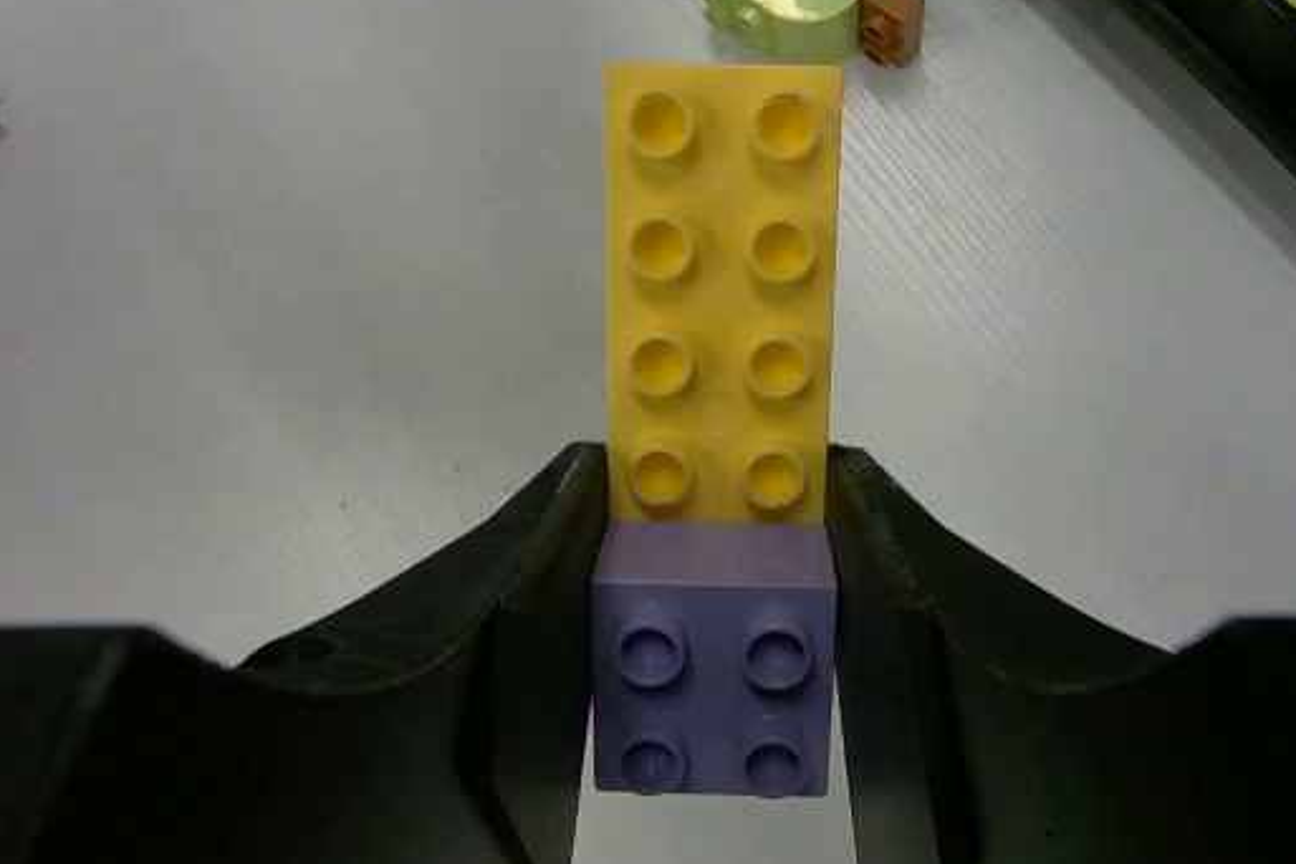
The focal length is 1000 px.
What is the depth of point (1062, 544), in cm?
27.9
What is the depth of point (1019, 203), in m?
0.297
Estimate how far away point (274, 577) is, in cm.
31.2
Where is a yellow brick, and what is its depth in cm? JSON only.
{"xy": [718, 152], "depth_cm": 13.1}
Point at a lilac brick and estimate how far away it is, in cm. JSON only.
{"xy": [713, 615], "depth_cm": 12.3}
